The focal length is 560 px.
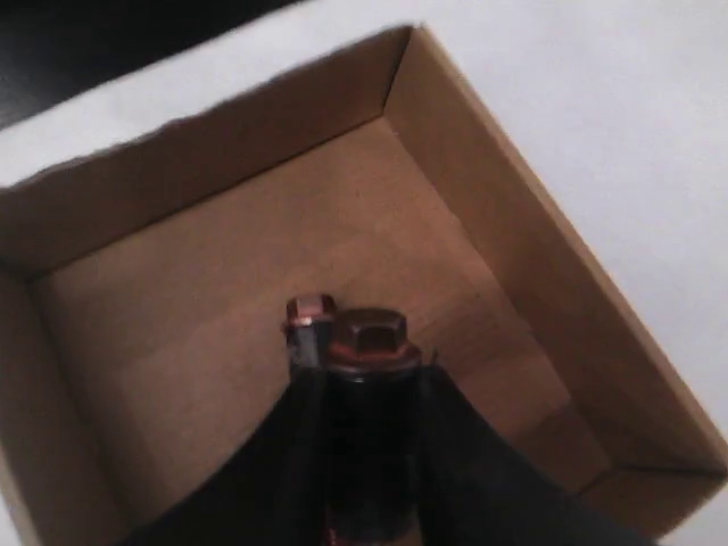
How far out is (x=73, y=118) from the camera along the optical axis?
8.56 inches

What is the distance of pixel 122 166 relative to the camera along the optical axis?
167mm

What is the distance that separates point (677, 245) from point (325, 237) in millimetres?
142

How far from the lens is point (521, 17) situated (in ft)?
0.836

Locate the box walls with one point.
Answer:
[512,228]

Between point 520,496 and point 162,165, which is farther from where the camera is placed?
point 162,165

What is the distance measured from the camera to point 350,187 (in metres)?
0.220

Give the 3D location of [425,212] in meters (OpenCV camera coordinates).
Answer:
(0.024, -0.014, 0.221)

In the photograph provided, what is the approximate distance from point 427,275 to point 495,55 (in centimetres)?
10.6

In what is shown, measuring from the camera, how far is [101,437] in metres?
0.182

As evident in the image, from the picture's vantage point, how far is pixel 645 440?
0.173 m

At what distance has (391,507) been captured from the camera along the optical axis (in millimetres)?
104

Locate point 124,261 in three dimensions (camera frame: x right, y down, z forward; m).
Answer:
(-0.085, 0.004, 0.200)

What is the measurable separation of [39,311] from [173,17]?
0.431 ft

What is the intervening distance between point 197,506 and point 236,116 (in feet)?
0.433

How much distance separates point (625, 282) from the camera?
22.0cm

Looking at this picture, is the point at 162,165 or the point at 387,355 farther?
the point at 162,165
